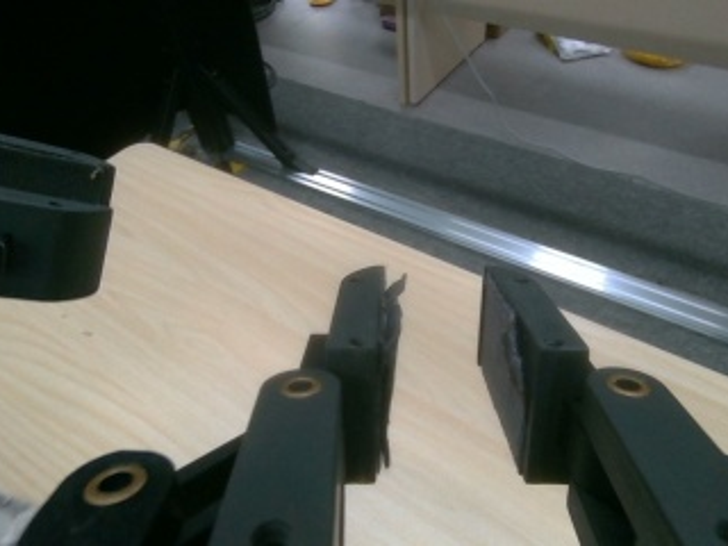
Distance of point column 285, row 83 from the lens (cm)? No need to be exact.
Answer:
193 cm
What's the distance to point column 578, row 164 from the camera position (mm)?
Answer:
1446 mm
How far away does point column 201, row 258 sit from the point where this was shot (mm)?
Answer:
445 mm
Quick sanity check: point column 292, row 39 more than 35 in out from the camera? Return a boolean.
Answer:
true
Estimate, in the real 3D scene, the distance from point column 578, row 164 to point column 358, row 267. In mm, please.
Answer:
1254 mm
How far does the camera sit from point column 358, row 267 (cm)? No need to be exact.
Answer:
42 cm
